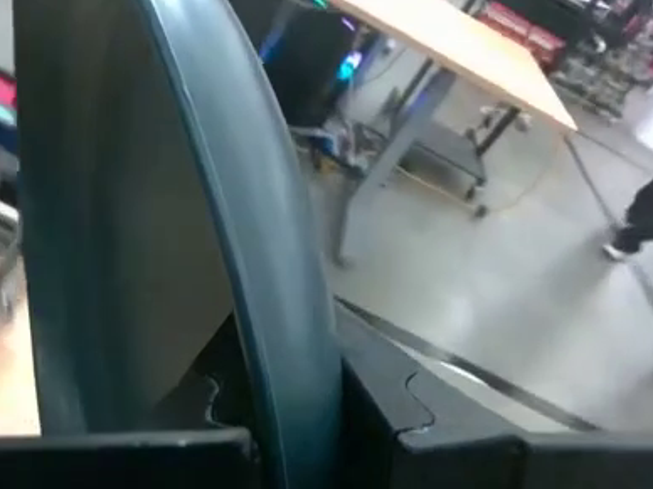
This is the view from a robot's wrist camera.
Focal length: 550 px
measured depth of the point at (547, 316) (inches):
92.2
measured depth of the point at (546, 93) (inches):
68.0
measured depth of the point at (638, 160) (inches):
187.5
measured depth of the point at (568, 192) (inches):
139.2
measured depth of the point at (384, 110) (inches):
115.9
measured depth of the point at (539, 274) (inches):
101.7
